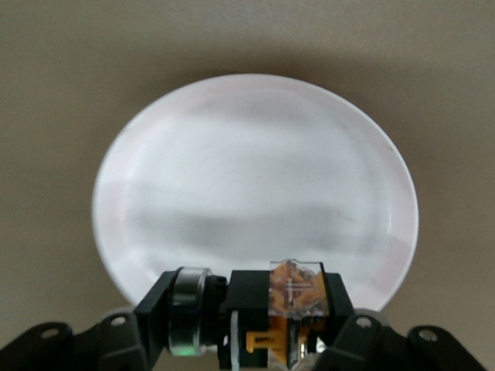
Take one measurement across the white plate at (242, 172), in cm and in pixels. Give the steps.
Real span ≈ 17.2 cm
Edges: (95, 186), (414, 194)
Apparent span = √((414 - 95)² + (194 - 186)²) = 319 px
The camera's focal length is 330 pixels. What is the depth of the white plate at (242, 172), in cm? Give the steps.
Distance = focal length · real span / apparent span = 330 · 17.2 / 319 = 17.8 cm
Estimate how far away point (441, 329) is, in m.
0.10
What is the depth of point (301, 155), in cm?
19.0
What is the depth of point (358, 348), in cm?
9.8
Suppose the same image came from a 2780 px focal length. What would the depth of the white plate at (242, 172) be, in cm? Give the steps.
Distance = focal length · real span / apparent span = 2780 · 17.2 / 319 = 149.9 cm
